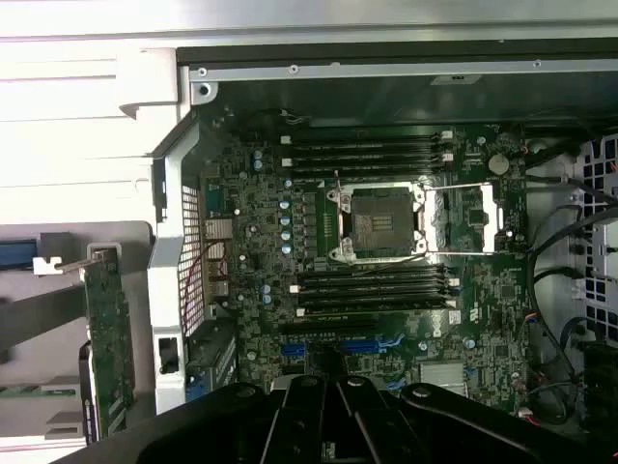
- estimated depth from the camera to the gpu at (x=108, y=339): 31.3 centimeters.
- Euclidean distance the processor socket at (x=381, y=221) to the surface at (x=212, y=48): 21.5 centimeters.
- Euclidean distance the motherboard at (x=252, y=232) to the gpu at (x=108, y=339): 15.1 centimeters.
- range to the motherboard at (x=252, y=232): 35.5 centimeters.
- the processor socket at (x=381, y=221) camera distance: 35.8 centimeters.
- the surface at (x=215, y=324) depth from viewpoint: 33.7 centimeters.
